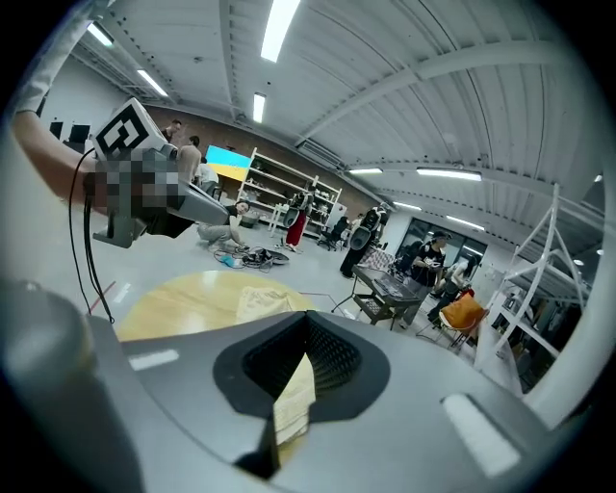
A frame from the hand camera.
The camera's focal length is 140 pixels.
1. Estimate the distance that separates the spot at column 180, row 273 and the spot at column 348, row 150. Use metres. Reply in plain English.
Between the spot at column 180, row 273 and the spot at column 348, row 150, the distance is 4.485 m.
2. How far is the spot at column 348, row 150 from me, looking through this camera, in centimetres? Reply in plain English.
In camera coordinates, the spot at column 348, row 150 has a depth of 361.4 cm.
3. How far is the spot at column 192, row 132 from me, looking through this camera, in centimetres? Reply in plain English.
The range from the camera to the spot at column 192, row 132 is 299.6 cm.
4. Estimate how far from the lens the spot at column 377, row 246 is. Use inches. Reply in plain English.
The spot at column 377, row 246 sits 124.2 in from the camera.
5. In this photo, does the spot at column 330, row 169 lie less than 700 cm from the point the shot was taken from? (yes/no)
Yes
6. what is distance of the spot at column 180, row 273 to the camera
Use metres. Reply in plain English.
The distance between the lens and the spot at column 180, row 273 is 1.229 m.
